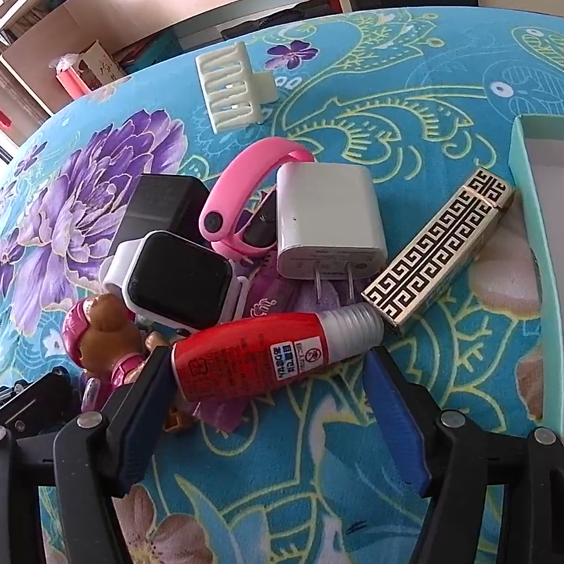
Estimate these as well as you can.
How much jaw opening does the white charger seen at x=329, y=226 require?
Around 4.0 cm

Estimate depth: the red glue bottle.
Around 10.9 cm

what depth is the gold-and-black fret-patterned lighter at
Around 11.5 cm

